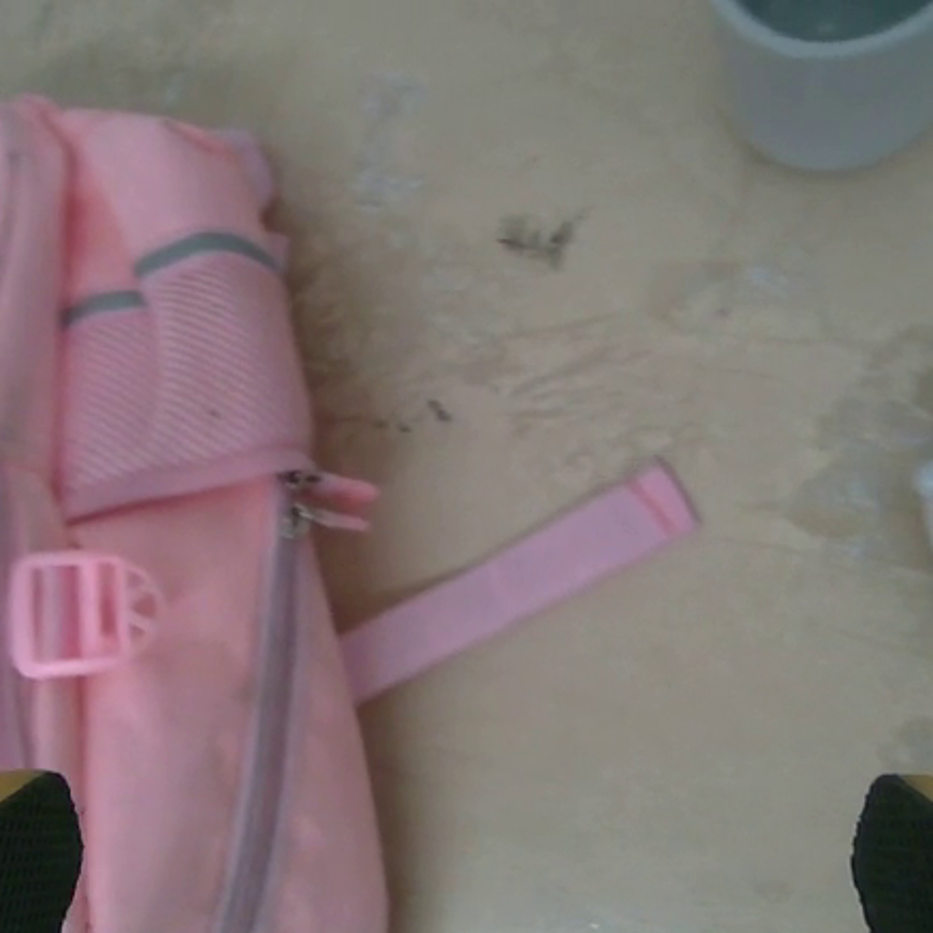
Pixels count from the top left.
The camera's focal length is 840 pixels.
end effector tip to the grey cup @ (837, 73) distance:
22 cm
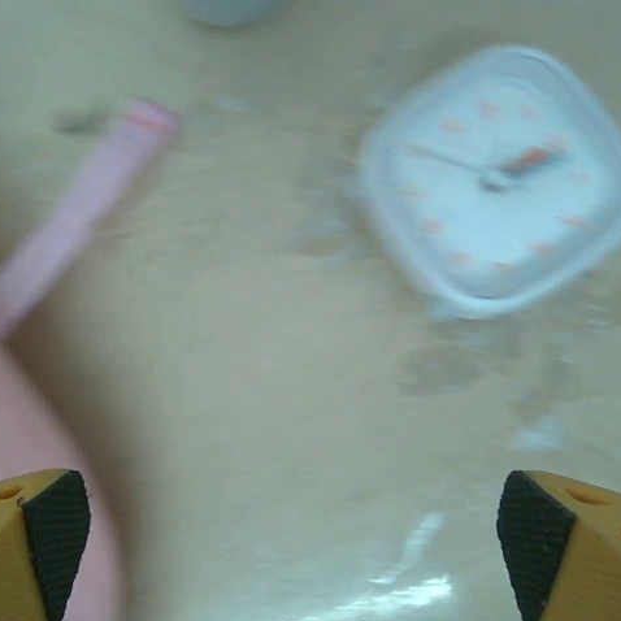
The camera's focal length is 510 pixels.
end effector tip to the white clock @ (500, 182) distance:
14 cm
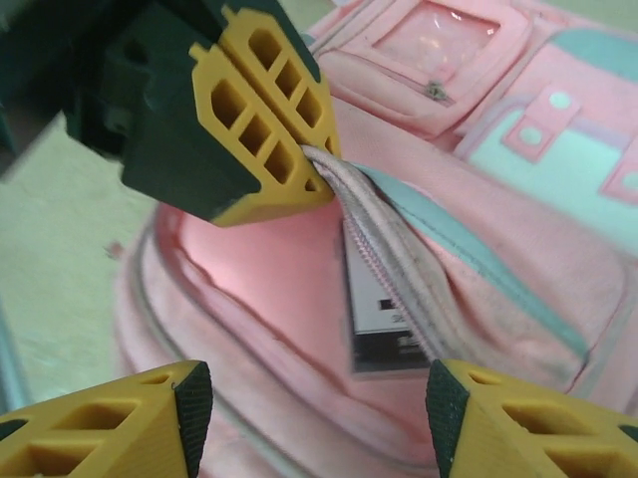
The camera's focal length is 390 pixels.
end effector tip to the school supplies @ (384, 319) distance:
9 cm
